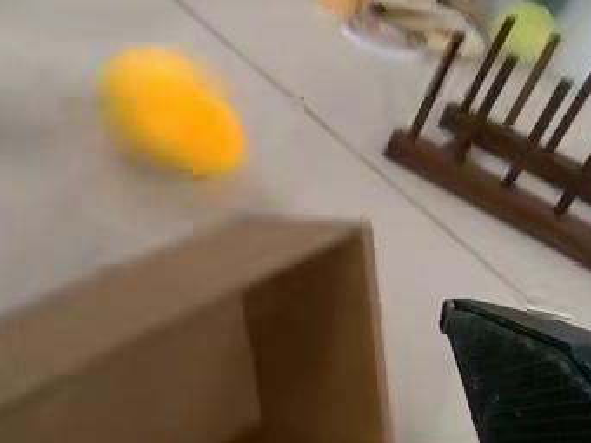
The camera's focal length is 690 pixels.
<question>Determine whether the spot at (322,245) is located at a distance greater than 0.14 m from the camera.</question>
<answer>yes</answer>
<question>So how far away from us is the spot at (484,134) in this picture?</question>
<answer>It's roughly 57.8 cm from the lens.</answer>
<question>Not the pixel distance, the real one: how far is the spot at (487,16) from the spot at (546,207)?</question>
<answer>~41.8 cm</answer>
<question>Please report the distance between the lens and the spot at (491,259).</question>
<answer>Maybe 47.2 cm.</answer>
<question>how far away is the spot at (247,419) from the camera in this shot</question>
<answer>Depth: 25.9 cm.</answer>
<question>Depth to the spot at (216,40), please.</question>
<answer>I'd say 69.2 cm.</answer>
